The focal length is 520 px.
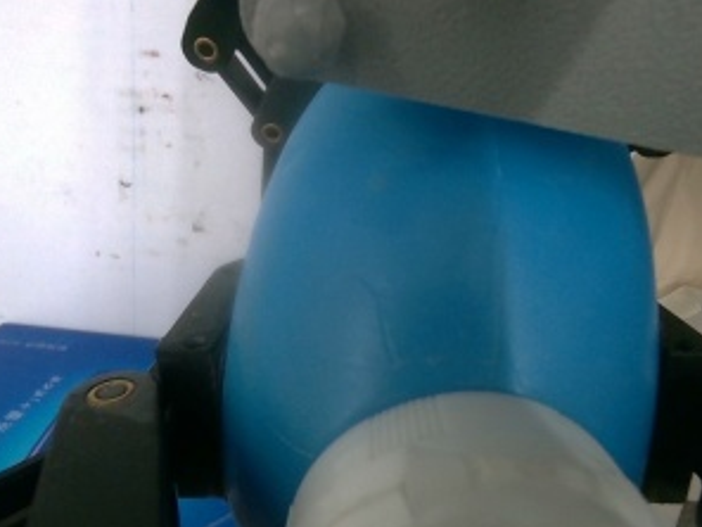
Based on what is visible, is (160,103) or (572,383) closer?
(572,383)

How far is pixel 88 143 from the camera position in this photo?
0.303 m

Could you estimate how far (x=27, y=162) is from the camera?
0.305 m

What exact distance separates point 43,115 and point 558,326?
0.328 metres

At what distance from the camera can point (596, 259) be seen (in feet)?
0.214

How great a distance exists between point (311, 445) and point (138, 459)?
2.0 centimetres

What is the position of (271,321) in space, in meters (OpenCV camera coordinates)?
(-0.011, 0.008, 0.069)

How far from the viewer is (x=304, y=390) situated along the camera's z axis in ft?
0.214

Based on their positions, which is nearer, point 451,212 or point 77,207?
point 451,212

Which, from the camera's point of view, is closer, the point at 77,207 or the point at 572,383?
the point at 572,383

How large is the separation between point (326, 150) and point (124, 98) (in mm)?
273

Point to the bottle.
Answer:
[437,283]

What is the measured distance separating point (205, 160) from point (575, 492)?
0.955 feet

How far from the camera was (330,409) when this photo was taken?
0.064 metres

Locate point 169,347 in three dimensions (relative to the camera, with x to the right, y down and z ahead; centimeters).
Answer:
(-2.7, 1.2, 7.6)

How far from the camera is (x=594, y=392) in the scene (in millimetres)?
64

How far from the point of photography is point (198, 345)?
0.077 m

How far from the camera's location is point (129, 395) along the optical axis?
6.9cm
